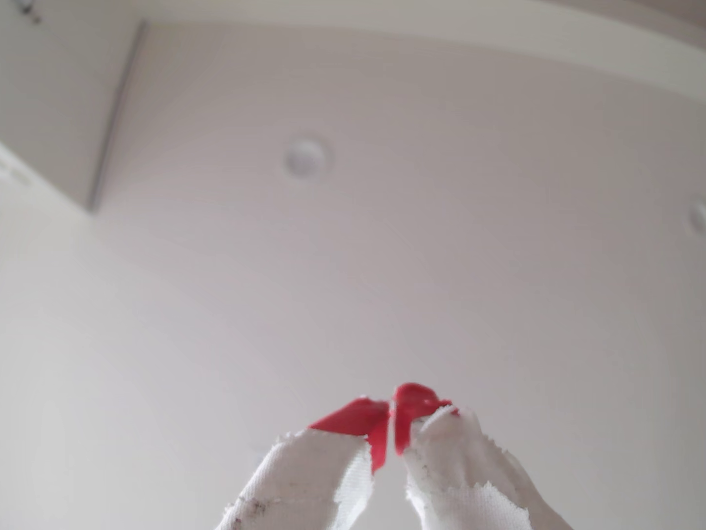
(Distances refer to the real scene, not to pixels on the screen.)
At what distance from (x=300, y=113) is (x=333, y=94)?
0.061 metres

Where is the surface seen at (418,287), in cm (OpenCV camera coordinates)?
(9.6, 3.3, 88.6)

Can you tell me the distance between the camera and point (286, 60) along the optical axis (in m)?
0.948

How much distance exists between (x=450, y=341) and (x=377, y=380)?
0.121 m

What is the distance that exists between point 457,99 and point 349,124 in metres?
0.183

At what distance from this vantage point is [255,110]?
93.0cm

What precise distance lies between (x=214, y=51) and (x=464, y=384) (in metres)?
0.673

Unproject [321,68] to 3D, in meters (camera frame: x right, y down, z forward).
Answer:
(-0.050, -0.322, 0.947)

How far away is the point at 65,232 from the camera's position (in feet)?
2.907

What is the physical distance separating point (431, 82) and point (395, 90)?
0.208 feet

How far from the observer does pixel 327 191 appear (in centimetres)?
90.9

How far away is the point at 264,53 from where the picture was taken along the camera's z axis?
950 millimetres

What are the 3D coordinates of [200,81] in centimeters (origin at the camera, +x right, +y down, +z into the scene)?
(-25.1, -30.5, 93.6)

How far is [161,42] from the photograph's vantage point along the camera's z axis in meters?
0.948

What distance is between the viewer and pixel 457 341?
2.859 feet

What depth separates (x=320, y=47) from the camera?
955mm

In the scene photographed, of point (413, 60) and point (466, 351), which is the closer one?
point (466, 351)

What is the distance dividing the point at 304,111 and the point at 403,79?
6.71 inches

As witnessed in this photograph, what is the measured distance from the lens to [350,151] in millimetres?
922
